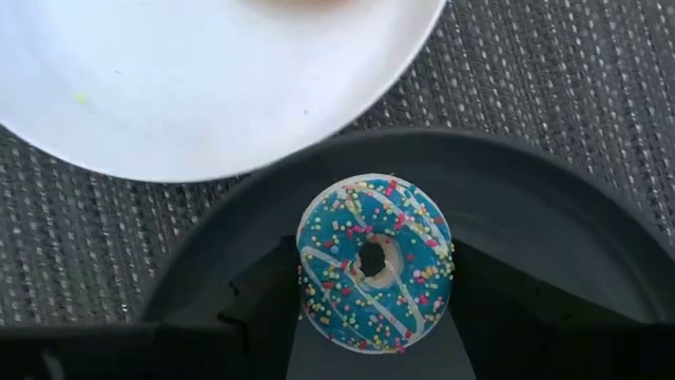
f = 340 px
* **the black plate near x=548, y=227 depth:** 12.1cm.
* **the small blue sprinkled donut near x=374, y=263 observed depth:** 9.2cm.
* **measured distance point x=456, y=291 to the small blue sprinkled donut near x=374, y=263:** 2.4cm.
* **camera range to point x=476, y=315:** 8.3cm.
